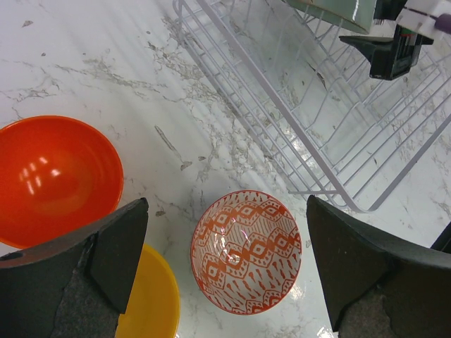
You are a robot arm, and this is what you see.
Is the orange-yellow bowl at x=151, y=296 further left than the gripper is? (Y/N)
Y.
How far to the side of the end effector does the red-orange bowl at x=53, y=179 lie (centimetres)?
16.2 left
How far in front of the tool tip does the red-orange bowl at x=53, y=179 sit along the gripper's axis, ignoring sideways offset (centimetres)? Leave out the unit.
7.5
does the gripper need to shift left to line up with the red-patterned bowl at x=246, y=249
(Y/N)
N.
Going 10 centimeters along the direction the fingers point: short of the red-patterned bowl at x=246, y=249 still? (Y/N)
N.
